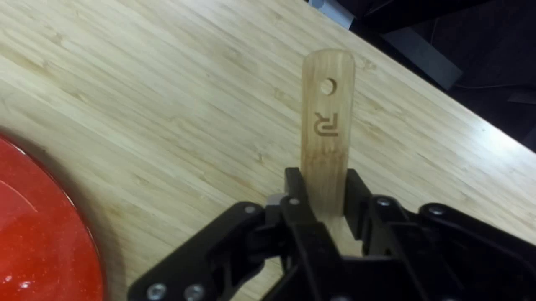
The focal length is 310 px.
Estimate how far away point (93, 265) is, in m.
0.242
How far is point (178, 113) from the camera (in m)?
0.227
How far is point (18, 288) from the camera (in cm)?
25.8
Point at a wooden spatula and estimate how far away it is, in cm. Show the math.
Location: (328, 70)
Endpoints: (301, 145), (348, 147)
Apparent size = sqrt((348 - 301)**2 + (147 - 145)**2) = 47 px
Actual size ~ 2.3 cm
Depth = focal length * actual size / apparent size = 310 * 2.3 / 47 = 15.2 cm
